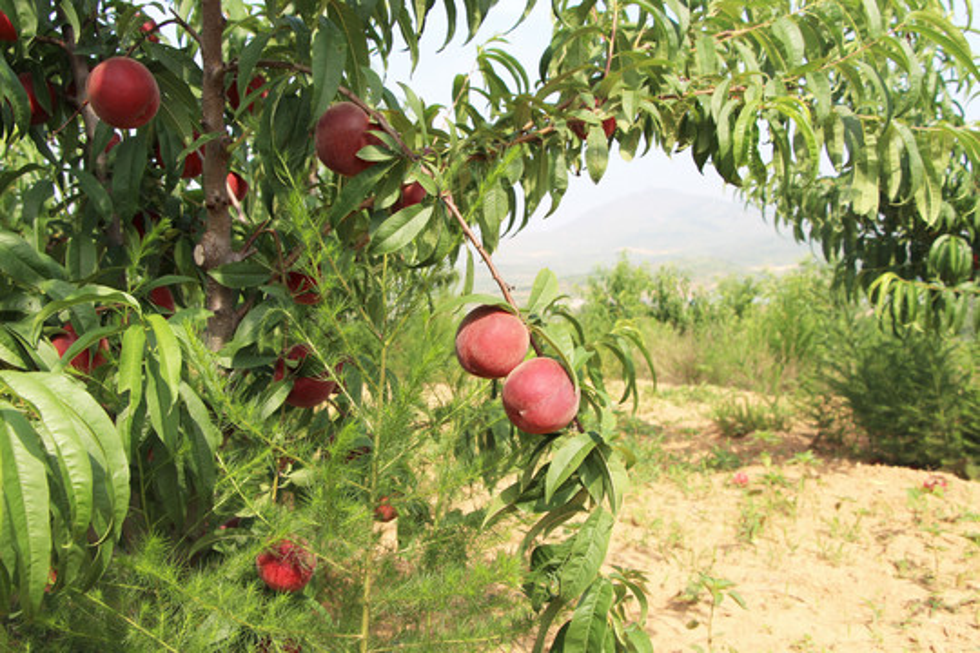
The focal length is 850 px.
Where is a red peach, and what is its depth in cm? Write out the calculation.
Position in the image: (490, 341)
Opposite edges: (460, 360), (523, 323)
Span in pixels = √((523 - 460)² + (360 - 323)²) = 73 px
Physical span ≈ 7.3 cm
Depth = focal length × physical span / span in pixels = 850 × 7.3 / 73 = 85.0 cm
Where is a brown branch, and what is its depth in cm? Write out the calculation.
Position in the image: (494, 274)
Opposite edges: (445, 193), (583, 432)
Span in pixels = √((583 - 445)² + (432 - 193)²) = 276 px
Physical span ≈ 28.2 cm
Depth = focal length × physical span / span in pixels = 850 × 28.2 / 276 = 86.8 cm
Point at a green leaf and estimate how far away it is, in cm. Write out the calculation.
Position in the image: (78, 300)
Opposite edges: (35, 316), (135, 298)
Span in pixels = √((135 - 35)² + (316 - 298)²) = 102 px
Physical span ≈ 8.8 cm
Depth = focal length × physical span / span in pixels = 850 × 8.8 / 102 = 73.3 cm
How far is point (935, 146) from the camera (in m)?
1.28
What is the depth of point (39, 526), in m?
0.61
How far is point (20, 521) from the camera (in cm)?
60.3
